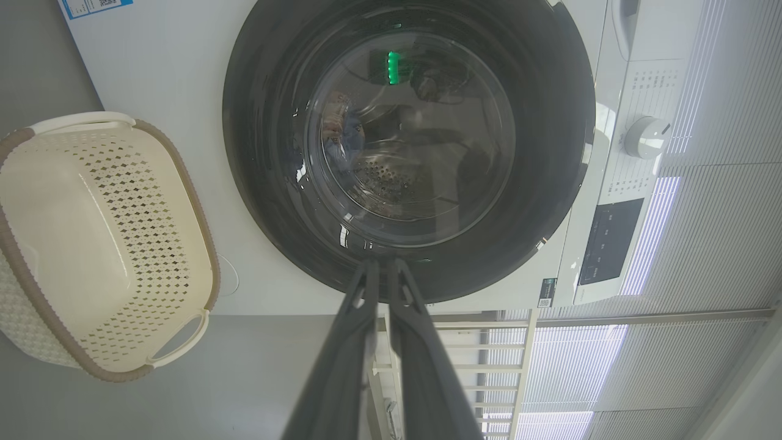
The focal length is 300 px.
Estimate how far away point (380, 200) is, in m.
0.48
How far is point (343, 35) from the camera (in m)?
0.35
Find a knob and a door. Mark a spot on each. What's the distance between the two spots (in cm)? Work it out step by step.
Knob: at (645, 138), depth ≈ 38.6 cm
Door: at (262, 183), depth ≈ 42.3 cm
Difference across the image ≈ 53.0 cm
Depth difference = 42.3 - 38.6 = 3.7 cm
Total distance = √(difference across the image² + depth difference²) = √(53.0² + 3.7²) = 53.1 cm
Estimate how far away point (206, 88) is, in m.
0.40
